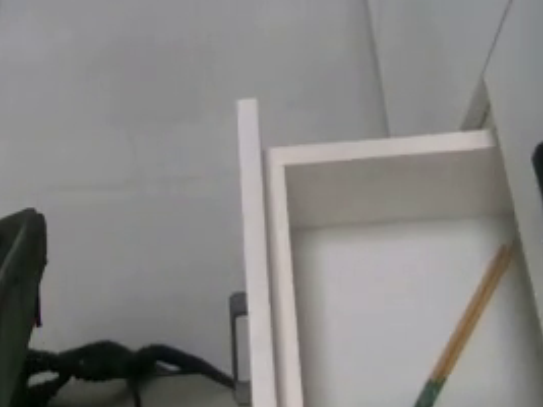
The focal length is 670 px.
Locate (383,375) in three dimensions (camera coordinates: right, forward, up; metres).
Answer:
(0.102, 0.601, -0.159)

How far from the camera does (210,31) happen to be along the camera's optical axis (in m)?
1.303

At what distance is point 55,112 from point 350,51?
0.572 metres

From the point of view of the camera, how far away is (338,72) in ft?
3.979

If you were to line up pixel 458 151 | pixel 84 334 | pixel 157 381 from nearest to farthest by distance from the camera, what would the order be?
pixel 458 151 → pixel 157 381 → pixel 84 334

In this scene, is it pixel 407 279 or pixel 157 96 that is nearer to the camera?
pixel 407 279

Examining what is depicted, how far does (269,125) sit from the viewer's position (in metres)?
1.192

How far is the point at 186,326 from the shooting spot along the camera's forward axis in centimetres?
105.8

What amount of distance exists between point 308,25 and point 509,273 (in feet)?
2.506

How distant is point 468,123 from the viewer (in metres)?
0.579

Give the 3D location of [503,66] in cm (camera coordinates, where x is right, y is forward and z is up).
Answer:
(16.3, 47.8, 9.6)

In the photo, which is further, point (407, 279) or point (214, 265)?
point (214, 265)

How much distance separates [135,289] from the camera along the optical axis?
109.7 cm

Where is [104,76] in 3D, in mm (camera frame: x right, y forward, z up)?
(-327, 1293, 246)

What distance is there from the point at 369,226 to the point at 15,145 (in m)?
0.843

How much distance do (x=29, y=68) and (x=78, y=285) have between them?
0.490 metres

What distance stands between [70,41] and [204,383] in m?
0.838

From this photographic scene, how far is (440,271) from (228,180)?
0.585 metres

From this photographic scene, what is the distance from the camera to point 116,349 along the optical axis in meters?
0.820

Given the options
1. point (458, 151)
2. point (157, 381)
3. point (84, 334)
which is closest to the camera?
point (458, 151)

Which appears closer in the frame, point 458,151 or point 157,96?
point 458,151

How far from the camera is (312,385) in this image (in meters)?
0.601

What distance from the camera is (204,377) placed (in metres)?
0.810
